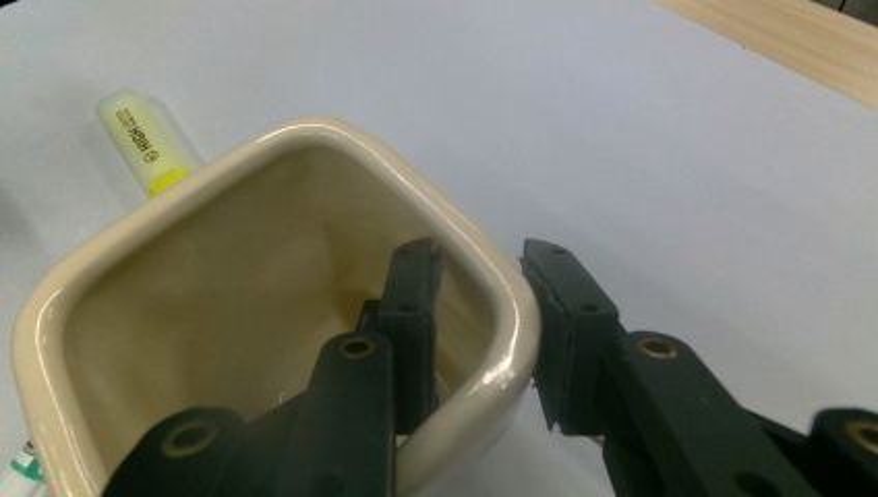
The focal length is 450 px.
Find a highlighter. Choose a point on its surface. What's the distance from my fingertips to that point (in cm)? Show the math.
Where the fingertips would meet: at (473, 274), depth ≈ 11.2 cm
Highlighter: at (156, 152), depth ≈ 23.2 cm
Ahead = object depth − fingertip depth = 23.2 − 11.2 = 12.0 cm
Right of the fingertips ≈ -15.5 cm
Down from the fingertips ≈ -5.6 cm
Straight-line distance = √(ahead² + right² + down²) = √(12.0² + (-15.5)² + (-5.6)²) = 20.4 cm
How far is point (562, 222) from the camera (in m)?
0.210
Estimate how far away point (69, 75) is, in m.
0.291
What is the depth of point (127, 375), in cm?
8.6
